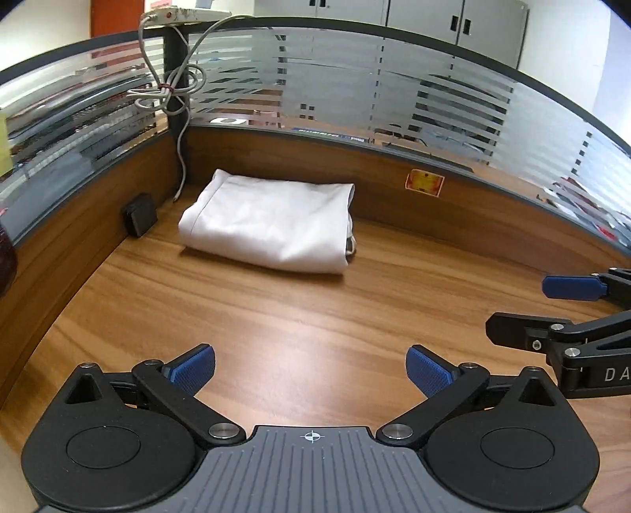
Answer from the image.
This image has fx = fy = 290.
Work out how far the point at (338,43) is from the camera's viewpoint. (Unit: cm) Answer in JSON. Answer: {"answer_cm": 35.5}
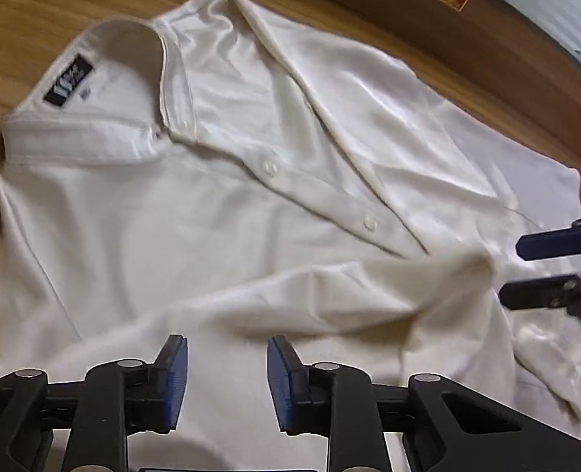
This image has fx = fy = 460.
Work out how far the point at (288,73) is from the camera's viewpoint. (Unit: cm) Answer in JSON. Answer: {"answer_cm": 37.8}
